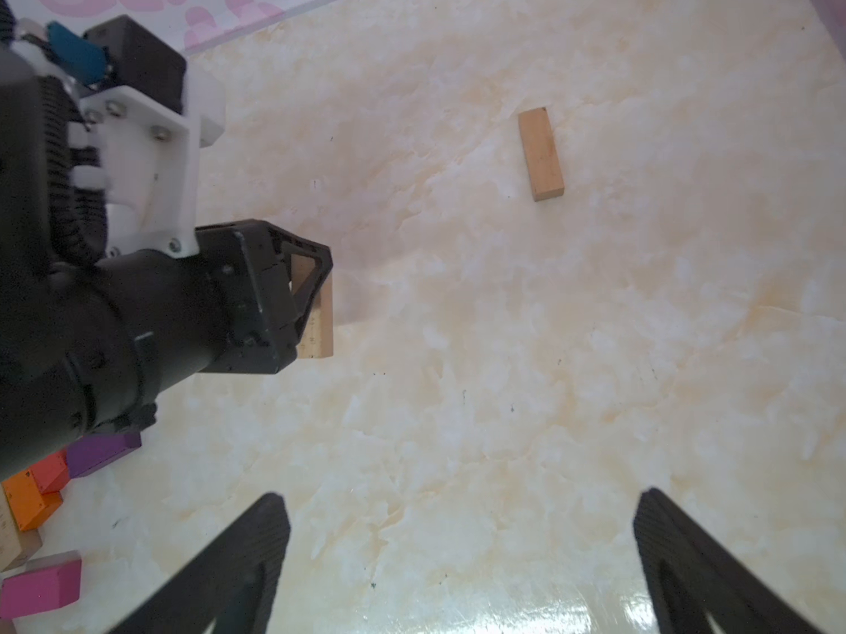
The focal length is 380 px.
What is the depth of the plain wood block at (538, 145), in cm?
33.8
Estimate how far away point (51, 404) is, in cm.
11.6
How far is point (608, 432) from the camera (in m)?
0.27
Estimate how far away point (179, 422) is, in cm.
33.6
